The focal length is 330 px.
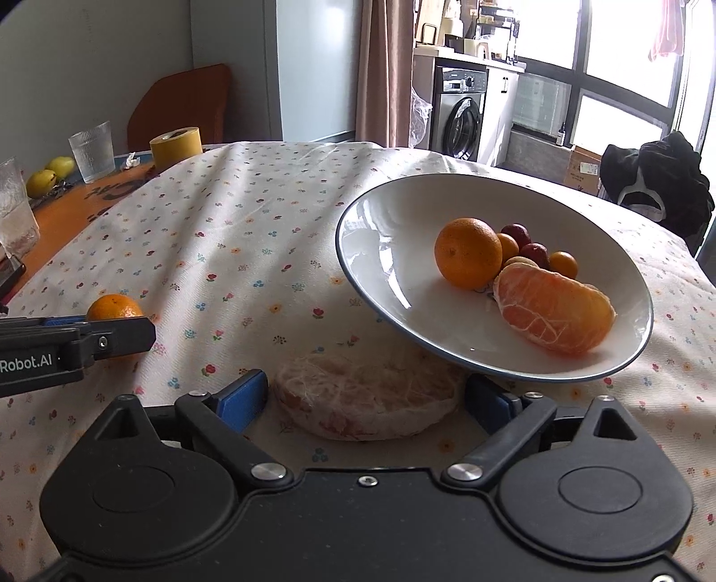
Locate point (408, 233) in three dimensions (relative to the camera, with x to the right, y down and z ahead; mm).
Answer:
(29, -44, 235)

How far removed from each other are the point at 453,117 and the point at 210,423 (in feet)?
5.772

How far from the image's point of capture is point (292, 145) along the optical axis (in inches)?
17.77

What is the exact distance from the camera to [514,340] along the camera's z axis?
0.566 ft

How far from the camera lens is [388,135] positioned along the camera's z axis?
1.124 m

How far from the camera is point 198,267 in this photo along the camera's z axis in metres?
0.218

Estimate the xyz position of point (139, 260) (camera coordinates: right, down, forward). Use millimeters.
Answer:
(-189, -29, 230)

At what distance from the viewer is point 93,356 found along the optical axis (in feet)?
0.333

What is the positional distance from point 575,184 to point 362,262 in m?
2.362

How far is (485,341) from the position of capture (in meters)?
0.173

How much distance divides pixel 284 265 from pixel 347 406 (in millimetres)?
127

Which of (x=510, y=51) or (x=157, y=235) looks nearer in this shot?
(x=157, y=235)

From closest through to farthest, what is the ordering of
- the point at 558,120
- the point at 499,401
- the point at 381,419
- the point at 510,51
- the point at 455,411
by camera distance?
the point at 499,401 → the point at 381,419 → the point at 455,411 → the point at 510,51 → the point at 558,120

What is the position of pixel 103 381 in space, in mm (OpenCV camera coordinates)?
(-154, 50, 144)

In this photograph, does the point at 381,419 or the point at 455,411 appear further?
the point at 455,411

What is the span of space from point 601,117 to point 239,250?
2798 millimetres

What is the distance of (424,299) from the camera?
0.197 meters

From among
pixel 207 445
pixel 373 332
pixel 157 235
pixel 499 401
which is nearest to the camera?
pixel 207 445

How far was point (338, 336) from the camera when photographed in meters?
0.181

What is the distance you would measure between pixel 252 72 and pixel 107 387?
976mm

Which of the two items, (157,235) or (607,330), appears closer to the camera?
(607,330)

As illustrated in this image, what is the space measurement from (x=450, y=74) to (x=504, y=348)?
1.622 meters

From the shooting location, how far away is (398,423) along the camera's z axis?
0.124 m
